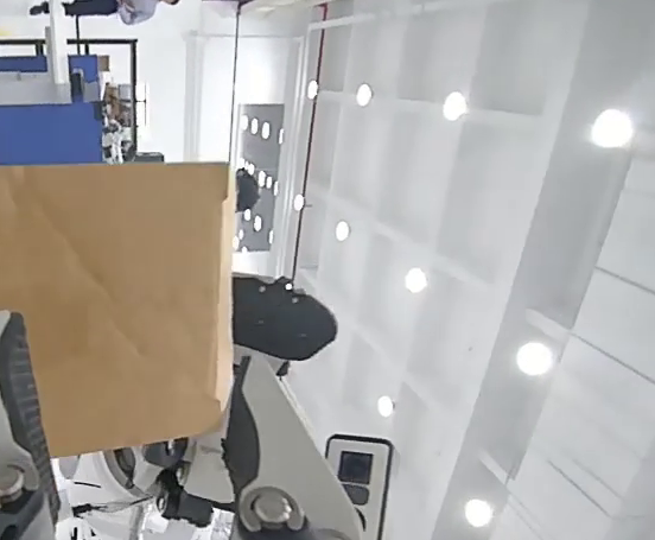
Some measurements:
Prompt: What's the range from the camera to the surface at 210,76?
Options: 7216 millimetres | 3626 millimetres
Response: 7216 millimetres

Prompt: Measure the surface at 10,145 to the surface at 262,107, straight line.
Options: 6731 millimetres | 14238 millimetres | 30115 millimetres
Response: 6731 millimetres

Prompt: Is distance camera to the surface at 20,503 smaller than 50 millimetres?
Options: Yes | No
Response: No

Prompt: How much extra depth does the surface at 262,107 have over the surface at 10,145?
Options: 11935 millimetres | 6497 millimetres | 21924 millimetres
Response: 6497 millimetres

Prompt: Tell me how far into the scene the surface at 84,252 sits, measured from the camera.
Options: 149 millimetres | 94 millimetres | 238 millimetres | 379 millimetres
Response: 149 millimetres

